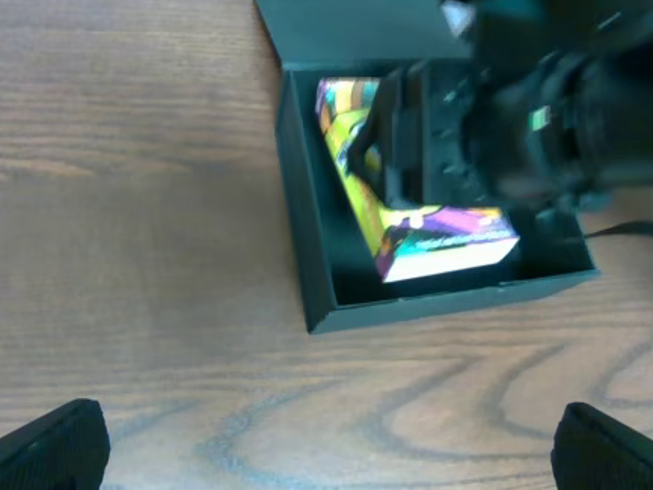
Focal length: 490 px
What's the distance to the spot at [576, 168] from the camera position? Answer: about 176 mm
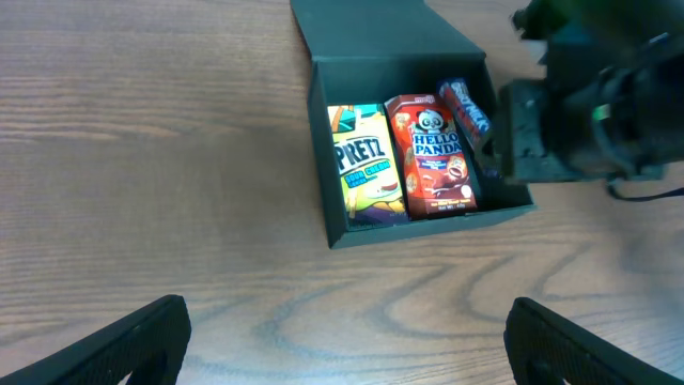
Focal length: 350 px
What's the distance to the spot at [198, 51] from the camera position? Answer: about 420 mm
